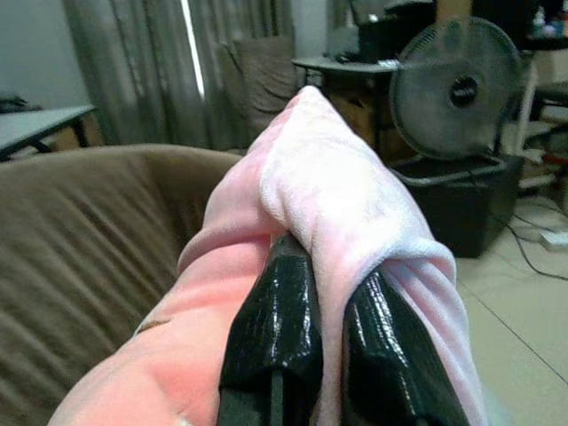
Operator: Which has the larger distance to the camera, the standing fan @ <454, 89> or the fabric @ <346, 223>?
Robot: The farther one is the standing fan.
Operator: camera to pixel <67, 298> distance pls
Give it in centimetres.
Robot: The depth is 50.6 cm.
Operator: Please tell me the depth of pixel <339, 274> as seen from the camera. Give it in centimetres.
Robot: Roughly 6.8 cm.
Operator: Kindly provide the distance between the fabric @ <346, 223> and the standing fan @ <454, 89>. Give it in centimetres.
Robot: Somewhere around 133.2 cm.
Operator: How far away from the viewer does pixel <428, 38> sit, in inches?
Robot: About 47.0 in from the camera.
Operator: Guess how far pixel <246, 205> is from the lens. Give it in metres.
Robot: Around 0.131 m.
